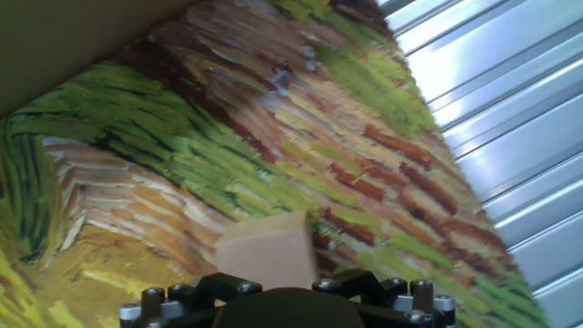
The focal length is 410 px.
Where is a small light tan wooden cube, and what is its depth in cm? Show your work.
Position in the image: (264, 249)
Edge pixels: (218, 262), (312, 248)
Span in pixels = √((312 - 218)² + (262 - 248)²) = 95 px
True span ≈ 6.1 cm
Distance = focal length × true span / span in pixels = 410 × 6.1 / 95 = 26.3 cm
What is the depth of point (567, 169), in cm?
30.4
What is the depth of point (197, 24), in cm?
31.1
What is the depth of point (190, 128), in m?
0.318
